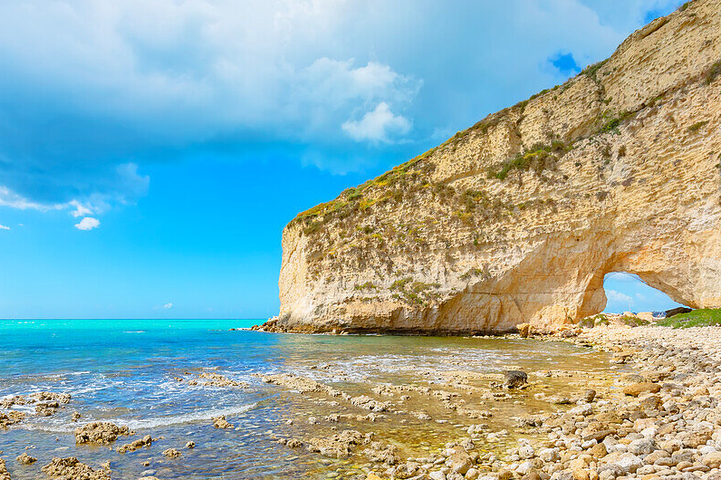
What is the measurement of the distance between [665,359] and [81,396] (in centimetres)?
1870

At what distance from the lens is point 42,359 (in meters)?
20.7

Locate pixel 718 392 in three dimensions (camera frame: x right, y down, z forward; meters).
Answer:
(6.39, 2.79, 7.88)

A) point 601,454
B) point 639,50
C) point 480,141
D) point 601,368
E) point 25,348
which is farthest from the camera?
point 480,141

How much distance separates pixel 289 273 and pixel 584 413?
47534 mm

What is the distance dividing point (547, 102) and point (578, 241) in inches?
539

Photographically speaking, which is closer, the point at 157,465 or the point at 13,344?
the point at 157,465

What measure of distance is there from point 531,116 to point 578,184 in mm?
8797

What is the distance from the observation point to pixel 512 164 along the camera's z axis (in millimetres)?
39338

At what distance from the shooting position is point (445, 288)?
3982cm

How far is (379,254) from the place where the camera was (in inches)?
1753

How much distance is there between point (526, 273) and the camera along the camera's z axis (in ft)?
122

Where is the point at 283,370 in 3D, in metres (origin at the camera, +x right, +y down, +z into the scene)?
(-3.22, 5.36, 15.95)

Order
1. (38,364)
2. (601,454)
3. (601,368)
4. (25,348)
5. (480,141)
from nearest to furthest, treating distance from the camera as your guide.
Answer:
(601,454), (601,368), (38,364), (25,348), (480,141)

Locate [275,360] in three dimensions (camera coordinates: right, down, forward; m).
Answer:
(-4.34, 6.12, 19.69)

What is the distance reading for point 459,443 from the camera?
6708mm

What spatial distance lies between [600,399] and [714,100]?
92.6 ft

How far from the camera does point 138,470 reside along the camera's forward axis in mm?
5472

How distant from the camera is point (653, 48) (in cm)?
3324

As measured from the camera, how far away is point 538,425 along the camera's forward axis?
304 inches

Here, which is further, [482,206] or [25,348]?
[482,206]

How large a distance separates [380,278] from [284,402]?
110 feet

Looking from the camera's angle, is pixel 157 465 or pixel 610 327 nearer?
pixel 157 465
